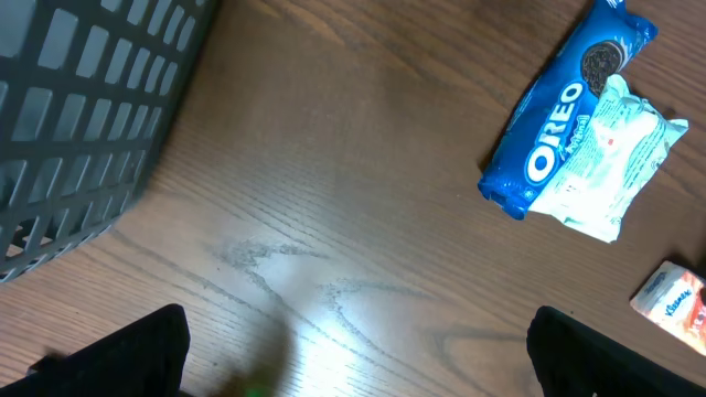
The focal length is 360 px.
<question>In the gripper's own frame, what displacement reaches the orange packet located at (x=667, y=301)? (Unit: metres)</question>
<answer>right: 0.285 metres / down: 0.153 metres / forward: 0.179 metres</answer>
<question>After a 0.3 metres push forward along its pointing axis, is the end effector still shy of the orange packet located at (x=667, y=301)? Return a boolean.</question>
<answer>false</answer>
